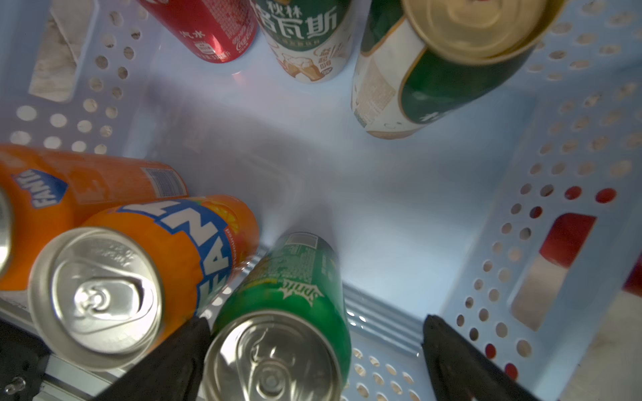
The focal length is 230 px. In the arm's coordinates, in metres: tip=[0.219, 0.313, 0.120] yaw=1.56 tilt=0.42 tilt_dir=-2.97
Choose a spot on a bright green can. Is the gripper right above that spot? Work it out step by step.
Bright green can: pixel (281, 295)
Where the gripper would land: (317, 327)
Error right in the image ≈ -0.013 m
Error up in the image ≈ 0.017 m
Image right, in the arm's axes = (cos(yaw), sin(yaw)) = (cos(1.56), sin(1.56)) = (0.011, 1.000)
Image up, in the arm's axes = (-sin(yaw), cos(yaw)) = (-1.000, 0.011)
Move = error right × image right + error up × image up = -0.013 × (0.011, 1.000) + 0.017 × (-1.000, 0.011) = (-0.017, -0.013) m
New position = tip + move = (0.219, 0.313) + (-0.017, -0.013) = (0.202, 0.300) m
Distance to move = √((-0.017)² + (-0.013)²) = 0.021 m
Lined up (within 0.02 m)? 0.021 ≥ 0.02, so no
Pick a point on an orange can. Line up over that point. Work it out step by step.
Orange can: pixel (155, 250)
Where the gripper would land: (317, 327)
Error right in the image ≈ -0.063 m
Error up in the image ≈ 0.032 m
Image right, in the arm's axes = (cos(yaw), sin(yaw)) = (cos(1.56), sin(1.56)) = (0.011, 1.000)
Image up, in the arm's axes = (-sin(yaw), cos(yaw)) = (-1.000, 0.011)
Move = error right × image right + error up × image up = -0.063 × (0.011, 1.000) + 0.032 × (-1.000, 0.011) = (-0.033, -0.063) m
New position = tip + move = (0.219, 0.313) + (-0.033, -0.063) = (0.186, 0.250) m
Distance to move = √((-0.033)² + (-0.063)²) = 0.071 m
Lined up before moving (within 0.02 m)? 0.071 ≥ 0.02, so no
